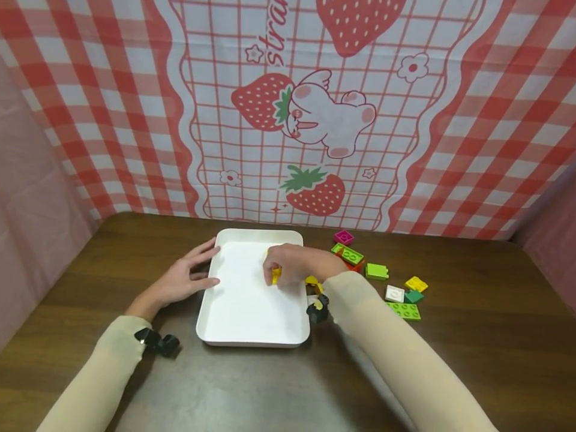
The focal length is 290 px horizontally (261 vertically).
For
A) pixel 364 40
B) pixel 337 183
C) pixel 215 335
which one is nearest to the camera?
pixel 364 40

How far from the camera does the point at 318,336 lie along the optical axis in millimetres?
513

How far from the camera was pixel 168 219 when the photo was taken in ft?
2.377

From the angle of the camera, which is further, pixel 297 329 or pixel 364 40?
pixel 297 329

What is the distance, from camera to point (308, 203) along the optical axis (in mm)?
673

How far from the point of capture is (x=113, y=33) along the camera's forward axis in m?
0.414

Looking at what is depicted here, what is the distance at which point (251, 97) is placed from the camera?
1.591ft

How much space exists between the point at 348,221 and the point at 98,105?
1.911 ft

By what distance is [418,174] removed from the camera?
614 millimetres

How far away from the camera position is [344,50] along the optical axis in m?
0.441

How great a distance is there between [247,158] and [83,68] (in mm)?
320

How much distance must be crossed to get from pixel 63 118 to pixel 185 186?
0.256 m

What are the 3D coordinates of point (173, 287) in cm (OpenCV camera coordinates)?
(-19.3, 13.4, 48.1)

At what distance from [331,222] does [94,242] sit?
21.42 inches

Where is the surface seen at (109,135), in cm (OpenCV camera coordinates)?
(-35.6, -17.6, 56.0)

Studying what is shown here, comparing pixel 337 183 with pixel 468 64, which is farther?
pixel 337 183

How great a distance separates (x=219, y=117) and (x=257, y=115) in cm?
7.0

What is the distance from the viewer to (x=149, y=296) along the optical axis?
463 millimetres

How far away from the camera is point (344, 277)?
424 millimetres

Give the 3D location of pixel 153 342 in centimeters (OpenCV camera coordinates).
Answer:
(-20.8, 21.5, 43.8)

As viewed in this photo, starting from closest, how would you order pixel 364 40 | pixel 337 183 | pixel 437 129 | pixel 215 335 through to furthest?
pixel 364 40, pixel 215 335, pixel 437 129, pixel 337 183

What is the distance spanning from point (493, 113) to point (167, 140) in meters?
0.583
